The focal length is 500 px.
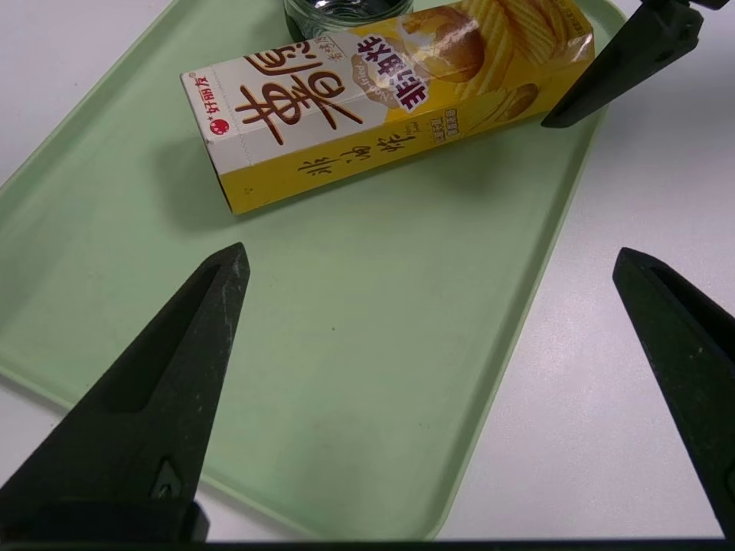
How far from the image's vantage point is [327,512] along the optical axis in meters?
0.224

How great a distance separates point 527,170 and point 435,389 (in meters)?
0.144

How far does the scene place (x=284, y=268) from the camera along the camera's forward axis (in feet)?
0.863

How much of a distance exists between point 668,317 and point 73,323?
25.4 centimetres

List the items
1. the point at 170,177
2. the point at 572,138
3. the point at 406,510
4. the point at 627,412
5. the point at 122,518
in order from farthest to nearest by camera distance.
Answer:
the point at 572,138 > the point at 170,177 > the point at 627,412 > the point at 406,510 > the point at 122,518

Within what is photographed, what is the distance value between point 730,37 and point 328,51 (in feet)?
1.032

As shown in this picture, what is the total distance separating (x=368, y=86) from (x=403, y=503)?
0.196 metres

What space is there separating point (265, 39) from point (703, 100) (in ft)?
0.977

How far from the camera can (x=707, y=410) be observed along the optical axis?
83mm

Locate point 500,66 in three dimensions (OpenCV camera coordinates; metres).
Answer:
(0.068, -0.106, 0.247)

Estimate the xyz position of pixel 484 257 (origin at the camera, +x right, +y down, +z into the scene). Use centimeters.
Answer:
(6.5, -1.0, 27.3)

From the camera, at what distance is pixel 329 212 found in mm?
276

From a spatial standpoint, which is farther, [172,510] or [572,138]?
[572,138]

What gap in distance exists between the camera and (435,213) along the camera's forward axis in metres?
0.280

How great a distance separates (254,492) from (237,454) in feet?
0.061

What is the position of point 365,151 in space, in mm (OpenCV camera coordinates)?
(-1, -63, 254)

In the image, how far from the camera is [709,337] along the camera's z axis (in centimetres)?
8.6

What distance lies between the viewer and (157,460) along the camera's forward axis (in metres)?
0.075

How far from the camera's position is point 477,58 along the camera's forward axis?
24.5 centimetres

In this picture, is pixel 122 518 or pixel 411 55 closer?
pixel 122 518

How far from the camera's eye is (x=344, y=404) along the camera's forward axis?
24.1 cm

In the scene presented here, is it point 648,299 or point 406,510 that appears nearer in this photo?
point 648,299

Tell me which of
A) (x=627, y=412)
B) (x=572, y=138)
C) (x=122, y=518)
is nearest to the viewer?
(x=122, y=518)
